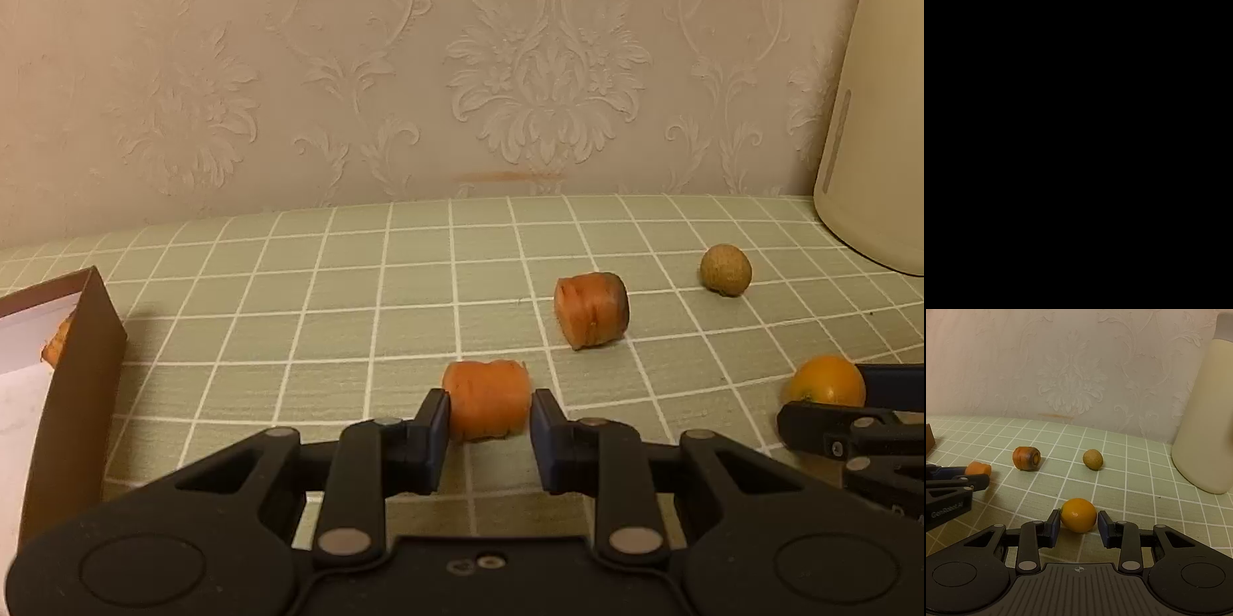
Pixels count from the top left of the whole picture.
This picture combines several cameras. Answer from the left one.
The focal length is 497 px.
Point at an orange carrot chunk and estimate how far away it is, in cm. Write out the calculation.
Pixel: (486, 399)
Edge pixels: (484, 363), (491, 438)
Apparent span = √((491 - 484)² + (438 - 363)²) = 75 px
Real span ≈ 2.5 cm
Distance = focal length × real span / apparent span = 497 × 2.5 / 75 = 16.6 cm
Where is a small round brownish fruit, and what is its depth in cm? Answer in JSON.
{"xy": [725, 270], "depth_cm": 23.5}
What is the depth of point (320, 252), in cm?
27.3
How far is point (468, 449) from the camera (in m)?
0.171
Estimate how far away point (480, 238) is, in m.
0.287
